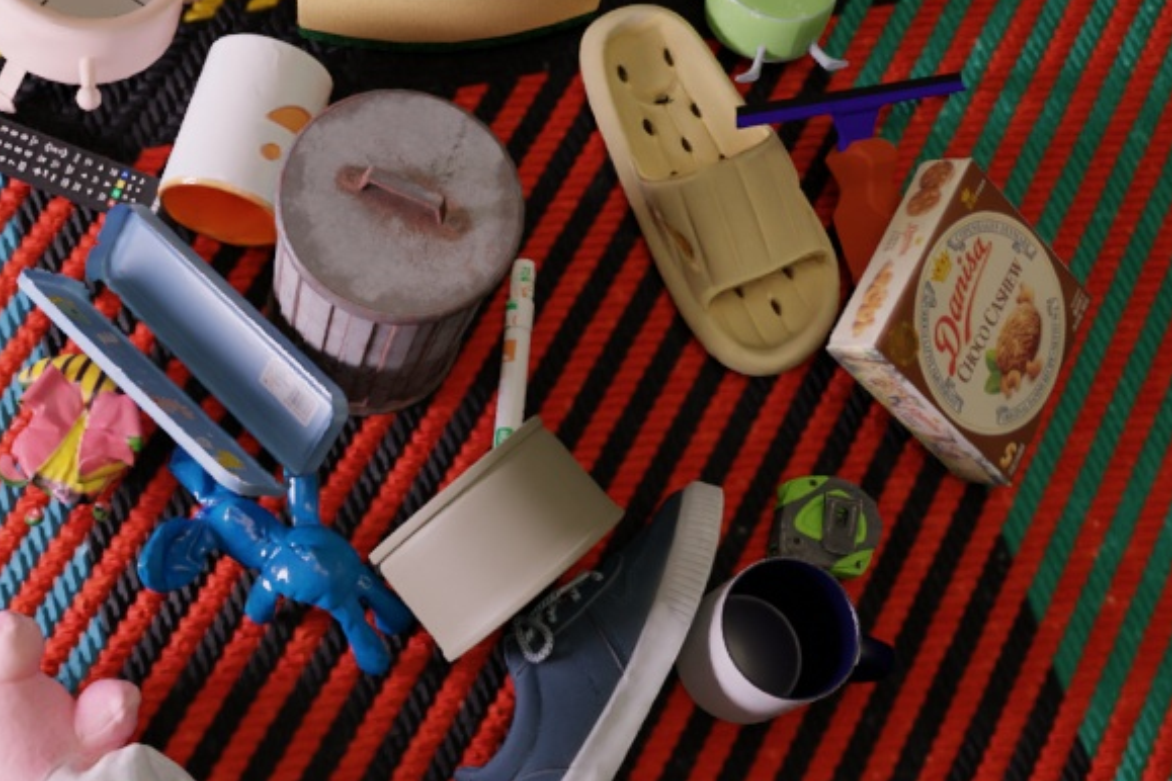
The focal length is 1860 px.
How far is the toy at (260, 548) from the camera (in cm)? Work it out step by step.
Edge pixels: (161, 523), (413, 624)
Real size across the view ≈ 15.4 cm
Size in pixels = √((413 − 161)² + (624 − 523)²) = 271 px
Distance = focal length × real size / size in pixels = 1860 × 15.4 / 271 = 105.7 cm
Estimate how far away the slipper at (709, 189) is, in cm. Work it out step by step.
Edge pixels: (625, 8), (797, 366)
Real size across the view ≈ 24.9 cm
Size in pixels = √((797 − 625)² + (366 − 8)²) = 397 px
Distance = focal length × real size / size in pixels = 1860 × 24.9 / 397 = 116.7 cm
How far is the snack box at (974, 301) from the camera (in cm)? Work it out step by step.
Edge pixels: (937, 160), (1000, 484)
Real size across the view ≈ 20.0 cm
Size in pixels = √((1000 − 937)² + (484 − 160)²) = 330 px
Distance = focal length × real size / size in pixels = 1860 × 20.0 / 330 = 112.7 cm
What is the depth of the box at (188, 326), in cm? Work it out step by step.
Edge pixels: (88, 253), (316, 469)
Real size across the view ≈ 17.8 cm
Size in pixels = √((316 − 88)² + (469 − 253)²) = 314 px
Distance = focal length × real size / size in pixels = 1860 × 17.8 / 314 = 105.4 cm
